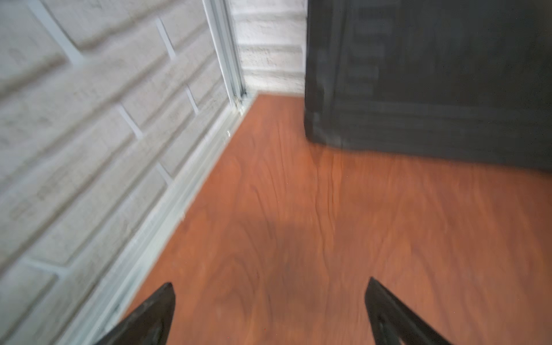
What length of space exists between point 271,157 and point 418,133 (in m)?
0.19

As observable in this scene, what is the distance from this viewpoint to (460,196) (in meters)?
0.23

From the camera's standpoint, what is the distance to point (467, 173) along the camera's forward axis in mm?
244

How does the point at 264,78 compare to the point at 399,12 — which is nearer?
the point at 399,12

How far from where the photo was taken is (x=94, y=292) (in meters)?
0.23

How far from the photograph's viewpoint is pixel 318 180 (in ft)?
0.86

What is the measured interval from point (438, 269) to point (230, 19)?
1.508 ft

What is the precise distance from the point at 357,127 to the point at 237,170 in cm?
17.4

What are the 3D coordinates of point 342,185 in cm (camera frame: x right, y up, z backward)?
(9.3, -1.2, -25.5)

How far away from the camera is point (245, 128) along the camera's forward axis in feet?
1.16

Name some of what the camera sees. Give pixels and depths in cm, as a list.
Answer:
- black toolcase [432, 77]: 17.9 cm

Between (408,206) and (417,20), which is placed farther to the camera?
(408,206)

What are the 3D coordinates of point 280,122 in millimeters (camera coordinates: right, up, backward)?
(14, 89, -350)

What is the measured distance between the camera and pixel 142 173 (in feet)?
0.89

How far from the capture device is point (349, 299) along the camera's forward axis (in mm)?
181

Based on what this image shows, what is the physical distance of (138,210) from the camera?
27.4 cm

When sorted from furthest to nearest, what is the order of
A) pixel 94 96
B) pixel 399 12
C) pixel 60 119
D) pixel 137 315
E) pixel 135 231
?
pixel 135 231 > pixel 94 96 > pixel 60 119 > pixel 399 12 > pixel 137 315

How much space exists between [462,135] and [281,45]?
0.31 m
